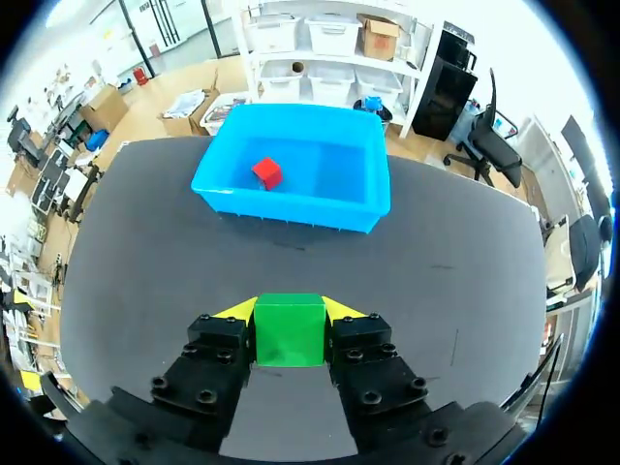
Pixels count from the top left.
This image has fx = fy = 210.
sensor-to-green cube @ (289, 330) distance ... 8.6 centimeters.
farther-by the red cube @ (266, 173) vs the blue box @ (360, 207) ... 6.8 centimeters.
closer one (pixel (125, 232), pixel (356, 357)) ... Pixel (356, 357).
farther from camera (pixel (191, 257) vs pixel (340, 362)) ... Pixel (191, 257).
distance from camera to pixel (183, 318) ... 21.8 centimeters.
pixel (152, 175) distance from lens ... 31.7 centimeters.
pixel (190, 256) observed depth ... 25.4 centimeters.
